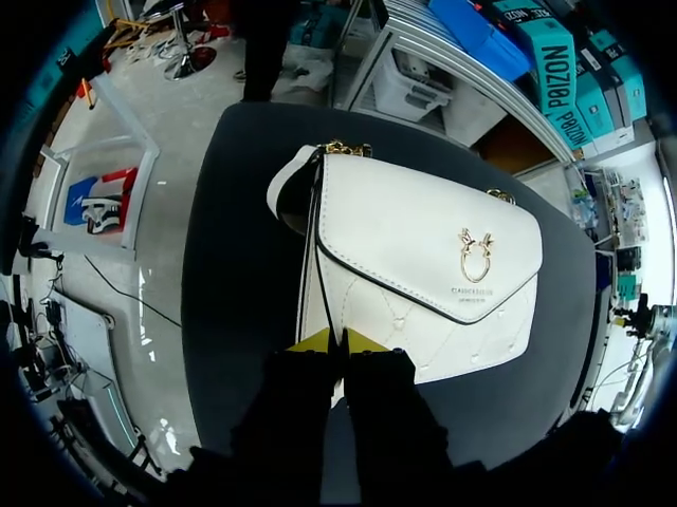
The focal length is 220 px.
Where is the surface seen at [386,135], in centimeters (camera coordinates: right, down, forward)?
(4.7, -11.2, 19.2)

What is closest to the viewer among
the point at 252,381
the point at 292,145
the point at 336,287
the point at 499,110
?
the point at 336,287

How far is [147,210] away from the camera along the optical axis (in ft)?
2.452

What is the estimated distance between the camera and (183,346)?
0.136 metres

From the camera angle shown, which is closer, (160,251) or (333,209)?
(333,209)

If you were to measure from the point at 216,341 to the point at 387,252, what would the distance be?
13.7 cm

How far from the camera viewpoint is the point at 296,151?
0.558 ft

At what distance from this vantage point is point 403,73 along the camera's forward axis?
66.2cm

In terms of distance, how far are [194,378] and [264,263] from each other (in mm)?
116

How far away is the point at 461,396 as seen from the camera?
183 millimetres

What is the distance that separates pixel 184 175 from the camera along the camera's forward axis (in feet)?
2.657

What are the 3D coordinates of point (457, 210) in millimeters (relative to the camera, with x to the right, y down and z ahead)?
(86, -30, 144)

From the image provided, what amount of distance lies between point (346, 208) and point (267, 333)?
10.4cm

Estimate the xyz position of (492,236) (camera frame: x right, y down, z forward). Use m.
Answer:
(0.125, -0.013, 0.150)

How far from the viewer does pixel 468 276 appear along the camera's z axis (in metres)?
0.139

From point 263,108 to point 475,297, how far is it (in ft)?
0.781

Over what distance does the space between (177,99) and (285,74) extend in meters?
0.663

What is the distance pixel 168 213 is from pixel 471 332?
1086mm

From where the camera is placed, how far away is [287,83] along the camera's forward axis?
0.939m

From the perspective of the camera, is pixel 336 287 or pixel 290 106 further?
pixel 290 106

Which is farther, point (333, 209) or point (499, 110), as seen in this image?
point (499, 110)

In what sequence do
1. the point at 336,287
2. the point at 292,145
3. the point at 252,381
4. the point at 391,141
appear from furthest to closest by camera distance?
the point at 391,141, the point at 292,145, the point at 252,381, the point at 336,287

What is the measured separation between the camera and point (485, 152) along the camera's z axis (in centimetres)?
111.7
